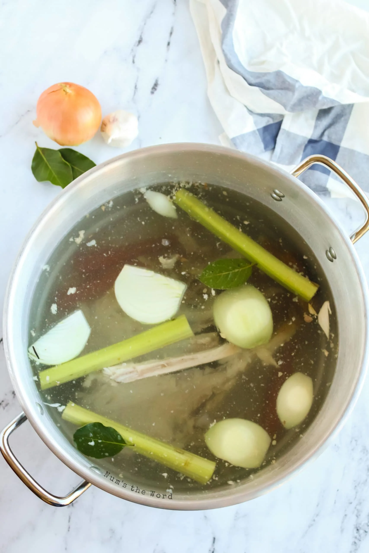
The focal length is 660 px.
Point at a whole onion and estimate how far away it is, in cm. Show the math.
Pixel: (68, 114)
Endpoints: (38, 99), (98, 128)
Span in pixels = sqrt((98 - 38)^2 + (128 - 99)^2) = 67 px
Real span ≈ 7.6 cm
Distance from the camera = focal length * real span / span in pixels = 660 * 7.6 / 67 = 74.9 cm
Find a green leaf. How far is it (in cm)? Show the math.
Pixel: (98, 440)
Endpoints: (73, 436), (125, 445)
Span in pixels = sqrt((125 - 73)^2 + (445 - 436)^2) = 53 px
Real span ≈ 5.7 cm
Distance from the camera = focal length * real span / span in pixels = 660 * 5.7 / 53 = 71.0 cm
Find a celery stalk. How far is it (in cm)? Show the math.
Pixel: (117, 352)
Endpoints: (40, 382), (189, 326)
Span in pixels = sqrt((189 - 40)^2 + (382 - 326)^2) = 159 px
Real span ≈ 17.8 cm
Distance from the camera = focal length * real span / span in pixels = 660 * 17.8 / 159 = 73.9 cm
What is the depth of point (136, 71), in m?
0.805
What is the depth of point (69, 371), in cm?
72.8
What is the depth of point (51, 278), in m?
0.742
